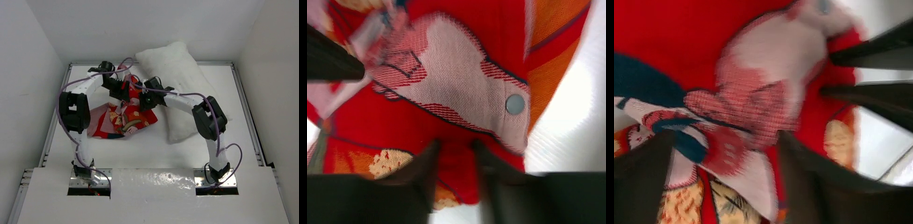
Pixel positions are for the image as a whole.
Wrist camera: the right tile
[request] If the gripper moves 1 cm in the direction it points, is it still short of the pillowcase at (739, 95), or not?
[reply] yep
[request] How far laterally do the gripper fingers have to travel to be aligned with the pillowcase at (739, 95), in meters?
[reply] right 0.010
